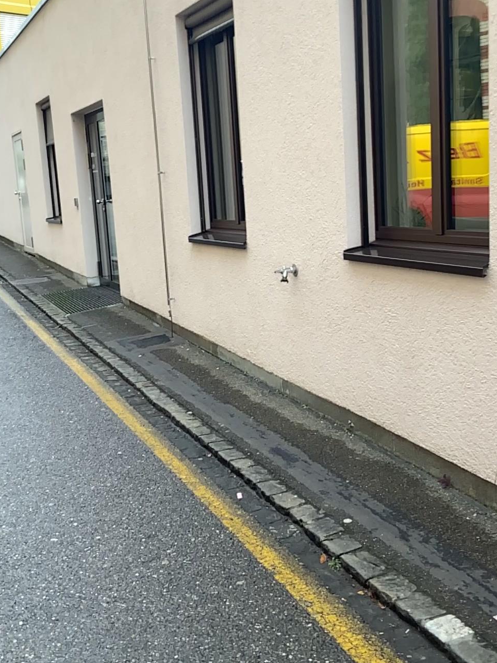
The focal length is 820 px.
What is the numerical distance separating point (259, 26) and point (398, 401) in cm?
241

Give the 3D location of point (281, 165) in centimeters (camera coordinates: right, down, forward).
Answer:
(20, -101, 494)

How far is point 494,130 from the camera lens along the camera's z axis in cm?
315

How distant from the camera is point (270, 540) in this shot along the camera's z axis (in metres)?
3.49

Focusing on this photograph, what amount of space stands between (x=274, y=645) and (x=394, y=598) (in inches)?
19.7

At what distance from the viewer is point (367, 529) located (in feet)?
11.5

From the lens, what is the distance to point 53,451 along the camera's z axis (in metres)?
4.60

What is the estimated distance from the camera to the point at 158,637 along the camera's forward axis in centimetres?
280

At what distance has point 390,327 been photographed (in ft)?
13.5

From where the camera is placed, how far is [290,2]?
456 centimetres

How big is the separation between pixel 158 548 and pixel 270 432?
1377mm

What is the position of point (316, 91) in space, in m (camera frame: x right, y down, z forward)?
(0.38, -1.32, 4.48)

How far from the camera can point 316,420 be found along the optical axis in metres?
4.78

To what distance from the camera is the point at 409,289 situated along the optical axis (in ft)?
12.9

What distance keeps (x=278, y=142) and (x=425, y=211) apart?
1.30 m

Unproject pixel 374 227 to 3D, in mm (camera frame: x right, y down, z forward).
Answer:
(667, -549, 4294)
